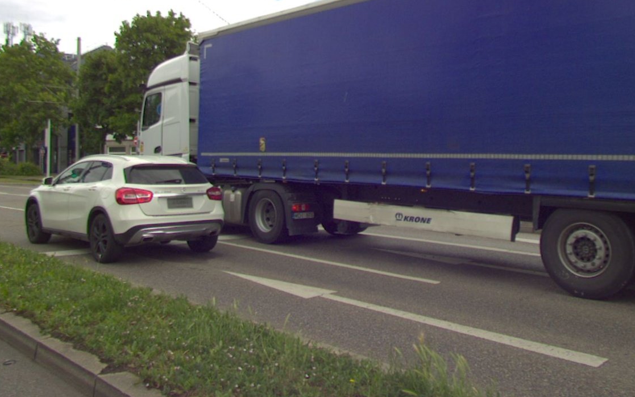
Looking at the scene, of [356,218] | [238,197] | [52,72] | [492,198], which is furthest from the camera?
[52,72]

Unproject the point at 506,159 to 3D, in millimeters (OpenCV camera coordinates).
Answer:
(2276, -452, 6694)

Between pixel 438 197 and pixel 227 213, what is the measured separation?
9.60 ft

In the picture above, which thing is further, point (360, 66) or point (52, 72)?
point (52, 72)

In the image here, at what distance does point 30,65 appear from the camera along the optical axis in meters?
56.2

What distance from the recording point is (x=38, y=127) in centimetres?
5438

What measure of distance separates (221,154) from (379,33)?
502cm

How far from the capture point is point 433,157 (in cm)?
743

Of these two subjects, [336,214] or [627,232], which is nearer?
[627,232]

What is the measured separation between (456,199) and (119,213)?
177 inches

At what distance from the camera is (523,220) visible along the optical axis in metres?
8.18

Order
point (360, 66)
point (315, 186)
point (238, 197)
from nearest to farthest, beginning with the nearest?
point (238, 197) < point (360, 66) < point (315, 186)

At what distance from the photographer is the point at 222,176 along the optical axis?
801 cm

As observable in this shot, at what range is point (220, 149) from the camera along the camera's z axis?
36.7 feet

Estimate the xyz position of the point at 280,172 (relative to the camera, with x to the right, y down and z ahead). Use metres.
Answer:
(-0.63, -0.44, 9.82)

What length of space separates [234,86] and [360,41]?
10.8 ft

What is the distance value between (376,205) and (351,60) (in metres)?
2.15

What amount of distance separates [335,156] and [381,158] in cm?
96

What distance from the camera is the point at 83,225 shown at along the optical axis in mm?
8579

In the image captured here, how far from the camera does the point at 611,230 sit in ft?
26.7

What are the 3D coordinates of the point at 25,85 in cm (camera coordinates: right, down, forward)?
(-2785, -1061, 5515)

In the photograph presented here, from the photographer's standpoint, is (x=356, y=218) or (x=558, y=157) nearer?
(x=558, y=157)

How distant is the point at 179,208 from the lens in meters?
7.21
